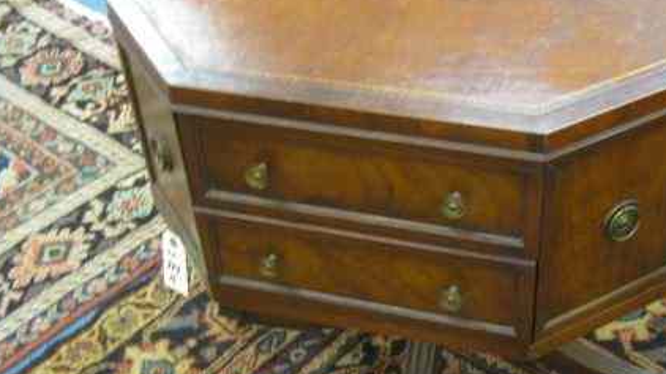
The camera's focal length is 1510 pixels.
Prompt: The length of the white paper tag at 174,262 is what, in metres?
Response: roughly 0.08 m

